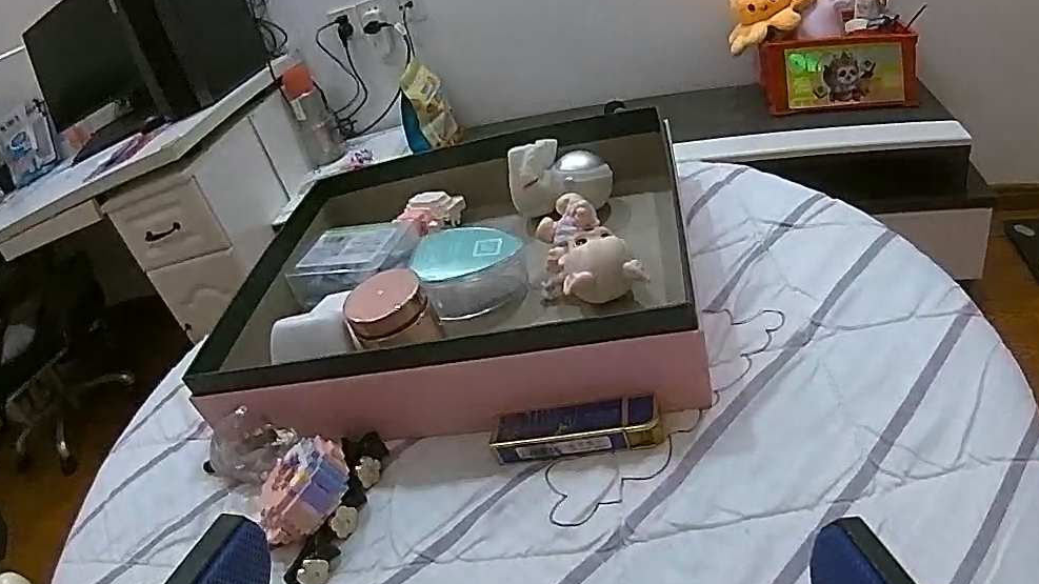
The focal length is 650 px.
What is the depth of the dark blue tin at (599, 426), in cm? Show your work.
True size ≈ 7.6 cm
Opposite edges: (492, 441), (659, 419)
Size in pixels = sqrt((659 - 492)^2 + (441 - 419)^2) = 168 px
Depth = focal length * true size / size in pixels = 650 * 7.6 / 168 = 29.4 cm
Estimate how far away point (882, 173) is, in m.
1.081
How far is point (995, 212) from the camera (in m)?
1.362
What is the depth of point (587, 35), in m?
1.339
